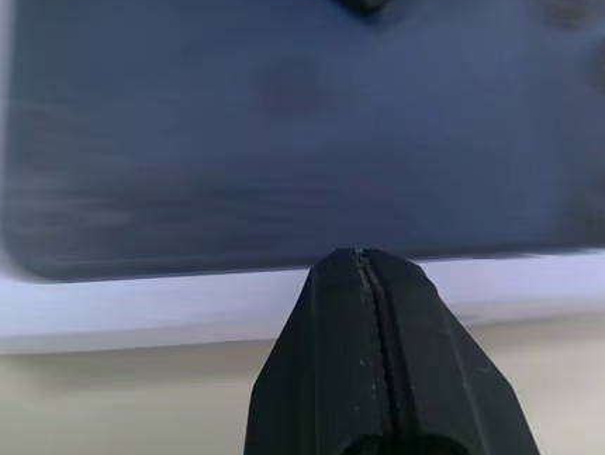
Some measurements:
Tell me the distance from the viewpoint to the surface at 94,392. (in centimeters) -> 11.1 centimeters
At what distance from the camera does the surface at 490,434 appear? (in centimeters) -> 5.9 centimeters
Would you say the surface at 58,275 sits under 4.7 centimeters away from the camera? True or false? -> false
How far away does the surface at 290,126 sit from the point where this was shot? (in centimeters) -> 10.8 centimeters
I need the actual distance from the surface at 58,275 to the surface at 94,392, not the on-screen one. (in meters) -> 0.029 meters
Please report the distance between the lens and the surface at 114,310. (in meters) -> 0.097 meters
